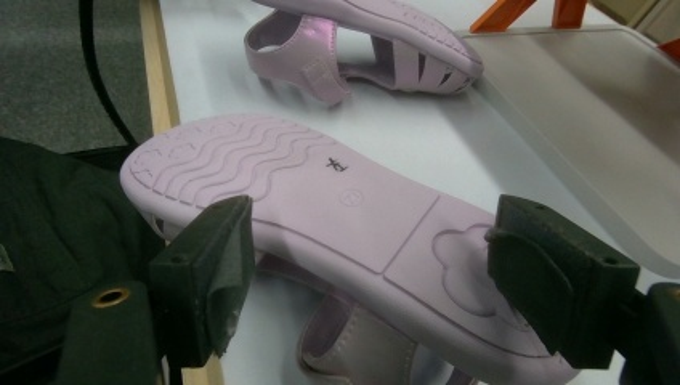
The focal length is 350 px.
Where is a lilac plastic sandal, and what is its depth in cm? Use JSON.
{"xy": [429, 61], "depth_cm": 22.3}
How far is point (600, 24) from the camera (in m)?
0.378
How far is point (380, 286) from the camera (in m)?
0.091
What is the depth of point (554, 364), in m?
0.081
